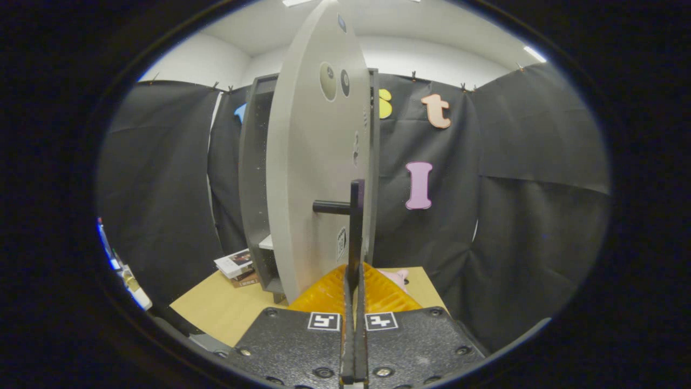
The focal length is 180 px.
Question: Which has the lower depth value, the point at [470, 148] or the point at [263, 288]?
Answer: the point at [263, 288]

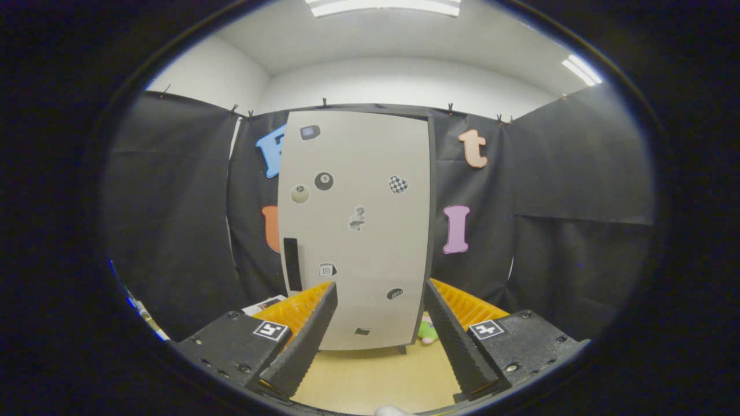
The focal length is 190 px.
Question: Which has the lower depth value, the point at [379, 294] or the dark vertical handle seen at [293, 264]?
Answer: the dark vertical handle seen at [293, 264]

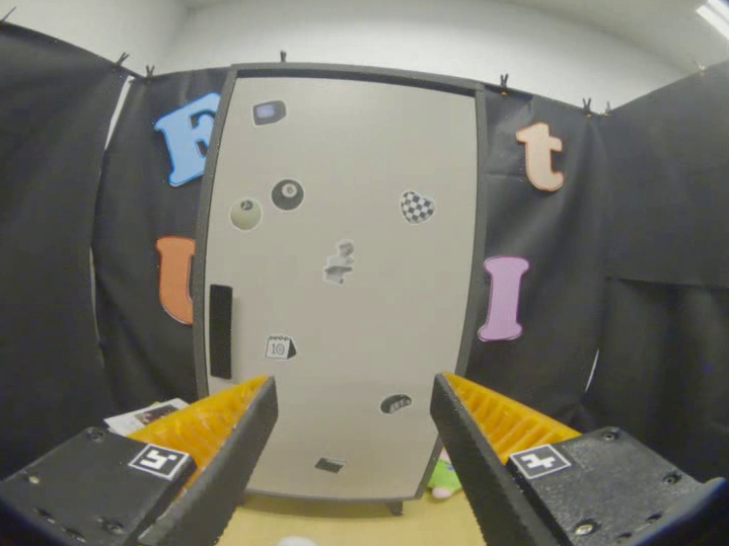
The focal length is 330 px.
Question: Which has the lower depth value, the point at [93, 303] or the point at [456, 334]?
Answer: the point at [456, 334]

